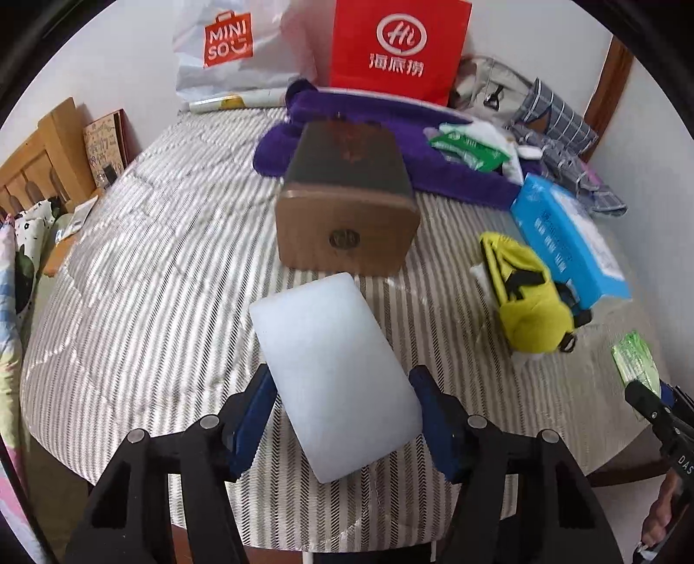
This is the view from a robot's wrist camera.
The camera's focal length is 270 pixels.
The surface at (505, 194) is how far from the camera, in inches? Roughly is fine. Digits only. 9
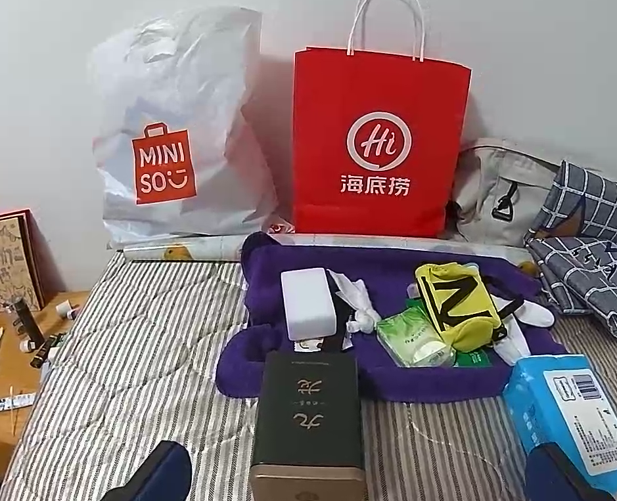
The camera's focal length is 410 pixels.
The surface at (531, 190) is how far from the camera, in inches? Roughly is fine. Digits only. 21
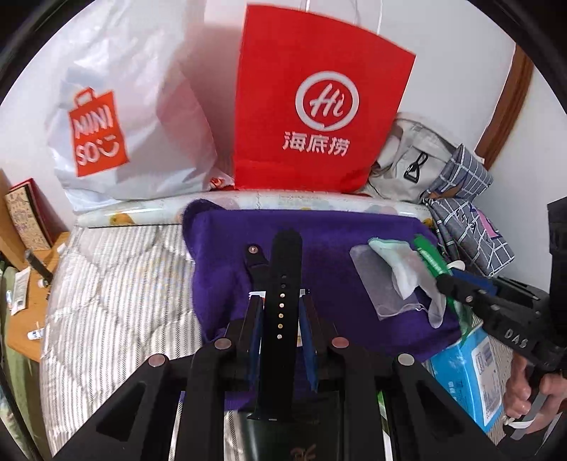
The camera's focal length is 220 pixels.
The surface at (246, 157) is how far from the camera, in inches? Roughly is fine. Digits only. 11
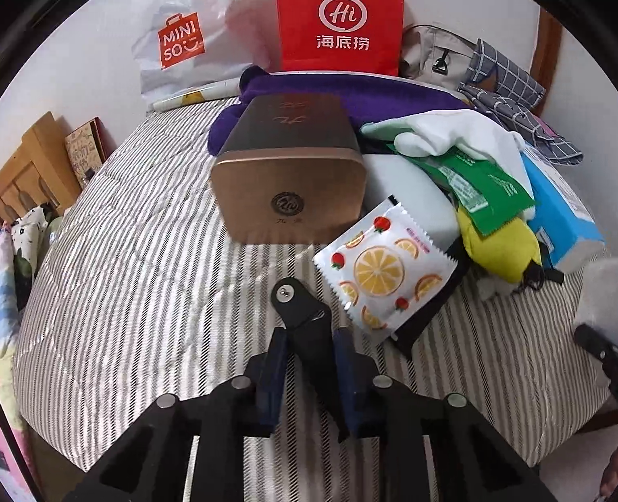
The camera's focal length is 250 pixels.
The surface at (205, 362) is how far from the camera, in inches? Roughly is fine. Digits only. 4
